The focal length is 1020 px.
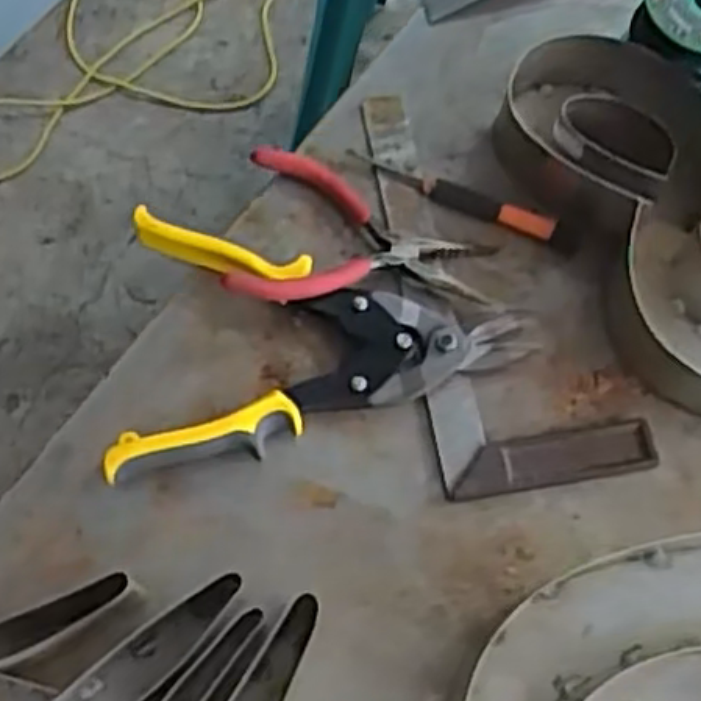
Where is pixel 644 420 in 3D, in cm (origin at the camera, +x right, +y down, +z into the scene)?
(15.7, 3.8, 55.7)

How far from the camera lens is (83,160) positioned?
143.1cm

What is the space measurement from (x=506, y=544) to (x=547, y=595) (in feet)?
0.106

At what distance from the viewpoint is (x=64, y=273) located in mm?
1398

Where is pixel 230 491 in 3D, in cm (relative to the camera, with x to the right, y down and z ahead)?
(-6.5, 7.5, 54.5)

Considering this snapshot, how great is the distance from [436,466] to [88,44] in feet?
3.874

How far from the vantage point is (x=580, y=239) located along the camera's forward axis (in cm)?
59.8

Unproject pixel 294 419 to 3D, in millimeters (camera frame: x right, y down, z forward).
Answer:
(-30, 36, 539)

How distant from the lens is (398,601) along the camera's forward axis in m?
0.523

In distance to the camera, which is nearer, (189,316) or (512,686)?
(512,686)

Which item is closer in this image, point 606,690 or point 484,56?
point 606,690

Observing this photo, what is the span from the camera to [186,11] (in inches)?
60.51

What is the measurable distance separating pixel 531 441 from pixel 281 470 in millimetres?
135

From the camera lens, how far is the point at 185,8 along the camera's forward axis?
1533 millimetres

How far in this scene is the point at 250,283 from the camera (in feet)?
1.808

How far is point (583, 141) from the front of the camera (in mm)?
574

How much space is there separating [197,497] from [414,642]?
0.445 feet

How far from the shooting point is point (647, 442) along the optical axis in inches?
21.71

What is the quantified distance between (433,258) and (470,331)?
57mm

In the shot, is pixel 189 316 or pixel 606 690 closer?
pixel 606 690

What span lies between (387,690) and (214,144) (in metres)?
1.090
